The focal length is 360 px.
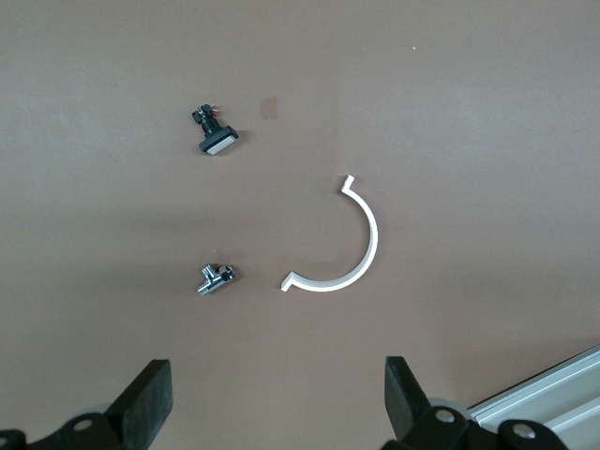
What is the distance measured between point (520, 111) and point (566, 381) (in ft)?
1.332

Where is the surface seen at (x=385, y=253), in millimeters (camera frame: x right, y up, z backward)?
(124, -37, -542)

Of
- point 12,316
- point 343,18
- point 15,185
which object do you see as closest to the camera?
point 343,18

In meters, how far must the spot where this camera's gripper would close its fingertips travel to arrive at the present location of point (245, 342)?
0.431

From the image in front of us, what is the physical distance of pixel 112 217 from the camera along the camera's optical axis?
53.9 cm

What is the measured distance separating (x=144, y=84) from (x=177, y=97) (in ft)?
0.159

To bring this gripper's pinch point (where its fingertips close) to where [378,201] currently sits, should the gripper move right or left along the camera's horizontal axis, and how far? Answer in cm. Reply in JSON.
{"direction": "right", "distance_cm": 12.0}

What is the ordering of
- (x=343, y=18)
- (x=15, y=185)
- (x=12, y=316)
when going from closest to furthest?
(x=343, y=18), (x=15, y=185), (x=12, y=316)

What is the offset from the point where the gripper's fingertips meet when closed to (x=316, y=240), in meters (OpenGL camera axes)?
(0.030, 0.045, -0.376)

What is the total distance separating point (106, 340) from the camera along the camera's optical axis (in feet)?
1.884

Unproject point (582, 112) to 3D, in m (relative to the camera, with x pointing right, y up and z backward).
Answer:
(0.390, 0.162, -0.503)

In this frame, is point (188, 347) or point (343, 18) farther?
point (188, 347)

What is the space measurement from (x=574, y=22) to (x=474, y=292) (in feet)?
1.286

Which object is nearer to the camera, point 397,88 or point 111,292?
point 397,88

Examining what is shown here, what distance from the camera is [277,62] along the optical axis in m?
0.498

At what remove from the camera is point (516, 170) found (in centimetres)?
51.8

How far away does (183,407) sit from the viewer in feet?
1.945

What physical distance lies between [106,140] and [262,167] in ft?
0.752

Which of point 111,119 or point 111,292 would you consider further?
point 111,292

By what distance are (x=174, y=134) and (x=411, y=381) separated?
486 mm

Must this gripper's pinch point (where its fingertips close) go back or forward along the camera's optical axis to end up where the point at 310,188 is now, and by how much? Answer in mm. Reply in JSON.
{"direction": "forward", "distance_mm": 363}

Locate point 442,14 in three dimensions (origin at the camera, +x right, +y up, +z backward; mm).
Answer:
(187, 289, -485)

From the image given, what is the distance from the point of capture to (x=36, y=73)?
0.505 metres

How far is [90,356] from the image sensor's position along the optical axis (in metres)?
0.579

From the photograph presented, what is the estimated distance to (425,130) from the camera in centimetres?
51.1

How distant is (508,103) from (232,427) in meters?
0.654

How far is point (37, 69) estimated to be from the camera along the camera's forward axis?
0.504 metres
